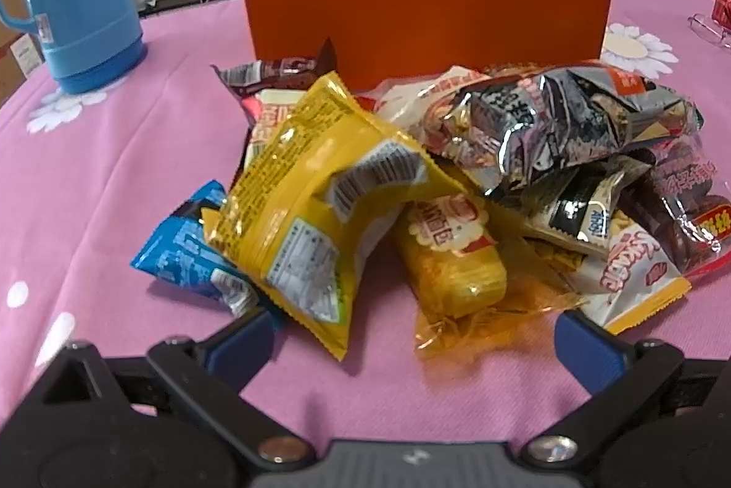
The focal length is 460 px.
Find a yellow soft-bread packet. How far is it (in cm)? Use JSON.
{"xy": [305, 217], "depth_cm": 16.8}
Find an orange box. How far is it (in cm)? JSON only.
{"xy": [421, 0], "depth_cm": 30.6}
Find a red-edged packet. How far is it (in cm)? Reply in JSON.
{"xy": [691, 212], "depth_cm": 23.4}
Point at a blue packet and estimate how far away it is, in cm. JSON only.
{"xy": [174, 254], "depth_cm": 20.4}
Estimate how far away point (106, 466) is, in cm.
4.7
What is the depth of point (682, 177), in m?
0.244
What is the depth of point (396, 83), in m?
0.318
